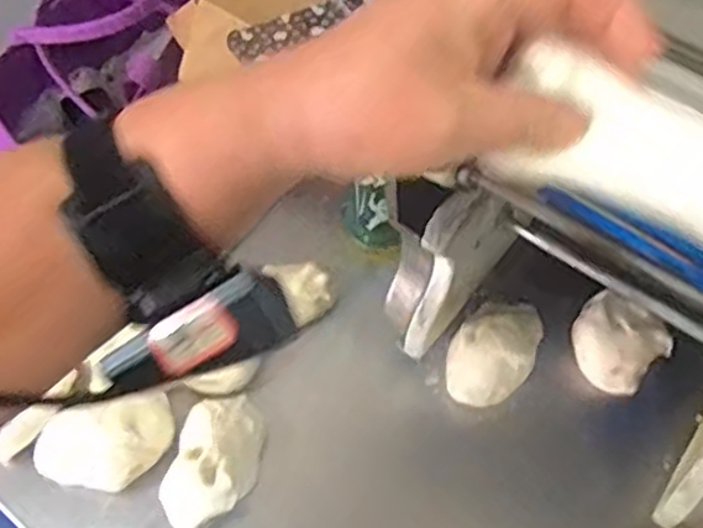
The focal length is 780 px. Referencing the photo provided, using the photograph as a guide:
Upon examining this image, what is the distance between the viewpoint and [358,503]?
0.59 metres

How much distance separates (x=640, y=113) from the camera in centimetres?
26.6

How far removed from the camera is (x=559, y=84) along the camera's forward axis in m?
0.26

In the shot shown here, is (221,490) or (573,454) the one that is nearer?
(221,490)

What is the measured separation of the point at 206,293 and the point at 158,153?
54mm

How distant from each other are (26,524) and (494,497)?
33.8 cm

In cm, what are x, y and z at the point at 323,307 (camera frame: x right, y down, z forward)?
(-2.4, 3.6, 65.5)

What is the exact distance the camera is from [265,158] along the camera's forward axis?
0.870 ft

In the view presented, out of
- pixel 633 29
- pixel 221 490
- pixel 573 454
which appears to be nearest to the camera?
pixel 633 29

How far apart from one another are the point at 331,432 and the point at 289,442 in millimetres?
34

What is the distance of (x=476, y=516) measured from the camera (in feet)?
1.94

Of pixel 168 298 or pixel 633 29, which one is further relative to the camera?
pixel 168 298

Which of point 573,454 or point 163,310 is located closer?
point 163,310

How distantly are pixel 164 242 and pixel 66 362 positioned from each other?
58 mm

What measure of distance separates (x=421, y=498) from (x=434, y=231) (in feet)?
0.73

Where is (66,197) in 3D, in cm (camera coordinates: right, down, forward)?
(-9.7, -2.3, 26.8)

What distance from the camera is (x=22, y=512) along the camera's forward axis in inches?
22.10

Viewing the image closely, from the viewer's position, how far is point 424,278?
57.2 centimetres

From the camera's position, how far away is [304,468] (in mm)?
596

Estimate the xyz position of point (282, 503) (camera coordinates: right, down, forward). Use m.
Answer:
(-0.051, 0.176, 0.583)

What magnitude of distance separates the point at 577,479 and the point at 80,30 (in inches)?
25.52

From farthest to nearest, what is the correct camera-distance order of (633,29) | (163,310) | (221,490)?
(221,490) > (163,310) > (633,29)

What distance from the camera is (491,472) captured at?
60.4 centimetres
